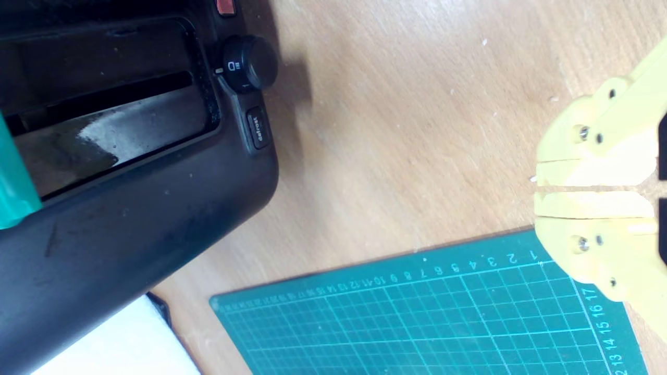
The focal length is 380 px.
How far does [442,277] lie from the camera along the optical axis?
328 mm

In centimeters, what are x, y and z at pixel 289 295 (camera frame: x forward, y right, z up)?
(44.4, -3.7, -11.2)

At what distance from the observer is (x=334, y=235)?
0.375m

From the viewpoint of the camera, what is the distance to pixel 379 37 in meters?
0.277

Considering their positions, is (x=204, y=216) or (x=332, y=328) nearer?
(x=204, y=216)

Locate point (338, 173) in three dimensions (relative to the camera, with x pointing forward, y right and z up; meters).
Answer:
(0.343, 0.015, 0.021)

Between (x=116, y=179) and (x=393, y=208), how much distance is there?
20.9 cm

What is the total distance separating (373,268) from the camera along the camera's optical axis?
364 millimetres

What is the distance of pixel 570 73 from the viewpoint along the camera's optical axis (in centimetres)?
22.7

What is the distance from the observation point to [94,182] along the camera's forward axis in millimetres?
196

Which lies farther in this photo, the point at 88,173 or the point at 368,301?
the point at 368,301

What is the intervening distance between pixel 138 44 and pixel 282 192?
0.196 meters

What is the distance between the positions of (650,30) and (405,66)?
0.138 meters

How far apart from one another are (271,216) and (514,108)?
25.1cm

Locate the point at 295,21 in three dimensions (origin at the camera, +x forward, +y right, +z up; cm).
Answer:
(30.5, -2.1, 13.7)

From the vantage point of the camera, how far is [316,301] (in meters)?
0.425

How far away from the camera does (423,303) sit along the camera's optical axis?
1.149ft

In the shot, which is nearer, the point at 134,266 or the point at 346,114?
the point at 134,266

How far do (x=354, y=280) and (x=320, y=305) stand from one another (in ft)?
0.211

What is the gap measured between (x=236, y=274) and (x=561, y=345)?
346 mm

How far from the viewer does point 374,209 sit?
13.32 inches

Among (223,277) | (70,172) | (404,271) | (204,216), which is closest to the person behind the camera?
(70,172)

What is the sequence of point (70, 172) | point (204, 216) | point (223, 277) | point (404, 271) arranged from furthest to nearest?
point (223, 277) > point (404, 271) > point (204, 216) > point (70, 172)
